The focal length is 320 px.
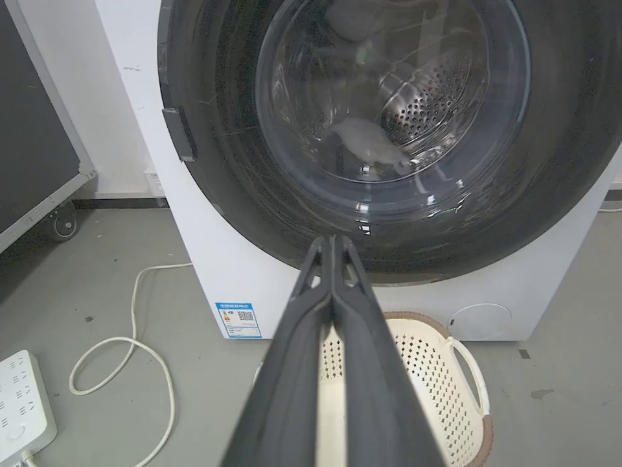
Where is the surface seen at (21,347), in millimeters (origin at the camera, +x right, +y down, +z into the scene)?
(-668, 263, 755)

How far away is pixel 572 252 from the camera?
0.44 meters

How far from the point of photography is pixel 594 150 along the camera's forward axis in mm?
300

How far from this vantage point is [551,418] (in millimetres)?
497

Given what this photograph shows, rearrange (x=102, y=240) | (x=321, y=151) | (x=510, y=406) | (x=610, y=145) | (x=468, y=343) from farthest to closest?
(x=102, y=240) → (x=468, y=343) → (x=510, y=406) → (x=321, y=151) → (x=610, y=145)

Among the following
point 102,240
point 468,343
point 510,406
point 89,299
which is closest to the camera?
point 510,406

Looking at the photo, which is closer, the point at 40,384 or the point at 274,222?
the point at 274,222

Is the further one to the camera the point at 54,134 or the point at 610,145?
the point at 54,134

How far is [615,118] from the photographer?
0.913 ft

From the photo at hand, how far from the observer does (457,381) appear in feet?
1.49

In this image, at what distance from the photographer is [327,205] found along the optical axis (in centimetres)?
45.5

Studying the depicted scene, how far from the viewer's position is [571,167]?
31.8 cm

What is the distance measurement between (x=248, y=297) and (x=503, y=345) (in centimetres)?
51.6

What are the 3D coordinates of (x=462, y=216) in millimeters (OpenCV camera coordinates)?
(194, -21, 391)

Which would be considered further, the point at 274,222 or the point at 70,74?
the point at 70,74

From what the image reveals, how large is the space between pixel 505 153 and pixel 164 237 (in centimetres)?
97.5

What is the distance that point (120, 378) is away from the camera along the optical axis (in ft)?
2.17

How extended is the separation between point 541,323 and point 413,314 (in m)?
0.35

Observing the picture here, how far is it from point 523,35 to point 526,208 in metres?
0.19

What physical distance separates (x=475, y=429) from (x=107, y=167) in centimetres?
124.8

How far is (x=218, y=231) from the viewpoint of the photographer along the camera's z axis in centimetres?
49.2

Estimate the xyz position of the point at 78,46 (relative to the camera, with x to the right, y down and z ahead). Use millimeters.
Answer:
(-637, -513, 871)

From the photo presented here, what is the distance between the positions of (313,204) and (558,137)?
0.983ft
